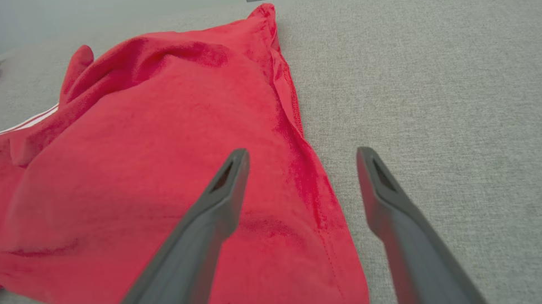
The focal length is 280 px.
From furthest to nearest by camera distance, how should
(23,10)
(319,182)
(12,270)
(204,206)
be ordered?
(23,10) > (12,270) > (319,182) > (204,206)

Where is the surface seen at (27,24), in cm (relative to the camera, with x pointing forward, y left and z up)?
(85.2, 75.3, 39.5)

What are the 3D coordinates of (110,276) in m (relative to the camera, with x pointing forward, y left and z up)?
(0.184, 0.100, -0.078)

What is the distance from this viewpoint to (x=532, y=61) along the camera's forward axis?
206 millimetres

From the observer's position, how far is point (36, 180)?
18.0cm

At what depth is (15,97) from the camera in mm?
366

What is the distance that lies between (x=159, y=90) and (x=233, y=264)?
5.12 inches

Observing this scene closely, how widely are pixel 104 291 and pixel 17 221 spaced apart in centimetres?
7.7

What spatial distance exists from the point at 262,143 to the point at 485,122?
0.159 meters

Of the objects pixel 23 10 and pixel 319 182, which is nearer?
pixel 319 182

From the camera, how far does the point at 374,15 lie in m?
0.294

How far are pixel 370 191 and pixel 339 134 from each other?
0.122 meters

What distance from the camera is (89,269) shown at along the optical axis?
0.189 metres

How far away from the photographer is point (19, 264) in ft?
0.668

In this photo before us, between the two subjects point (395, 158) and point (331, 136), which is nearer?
point (395, 158)

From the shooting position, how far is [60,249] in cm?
19.3

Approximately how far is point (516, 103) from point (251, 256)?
8.50 inches

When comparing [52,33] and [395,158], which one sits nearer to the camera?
[395,158]

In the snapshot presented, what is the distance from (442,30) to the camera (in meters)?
0.252

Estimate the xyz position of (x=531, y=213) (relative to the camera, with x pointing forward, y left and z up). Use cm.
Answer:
(14.6, -14.9, -3.6)

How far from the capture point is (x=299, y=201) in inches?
6.77

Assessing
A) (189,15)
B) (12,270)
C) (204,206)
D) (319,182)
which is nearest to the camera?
(204,206)

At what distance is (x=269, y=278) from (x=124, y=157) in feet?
0.381
